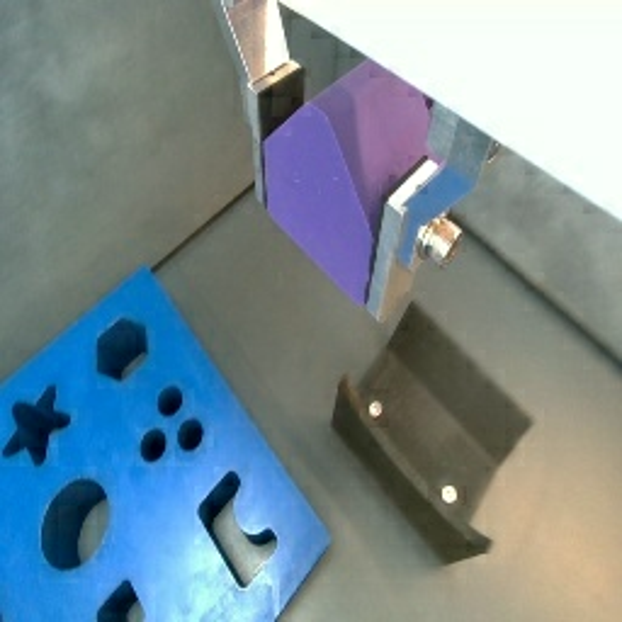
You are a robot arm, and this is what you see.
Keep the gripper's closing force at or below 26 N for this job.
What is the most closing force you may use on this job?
26 N
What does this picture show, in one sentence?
A robot gripper holds a purple block above a grey surface, with a blue board of shaped holes and a dark open-sided holder below.
Which lies at the greater depth: pixel (394,377) or the board at (137,477)?
It's pixel (394,377).
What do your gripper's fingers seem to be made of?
They seem to be made of metal.
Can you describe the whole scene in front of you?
My gripper's two metal fingers are holding a purple faceted block near the top of the view. At the lower left is a blue board with cutouts, including a star, a hexagon and three small round holes. To the right, a dark channel-shaped holder with two screw heads sits on a grey surface, with grey walls behind.
Report the depth value at pixel (528,244).
Somewhere near 381 millimetres.
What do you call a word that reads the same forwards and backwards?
A palindrome
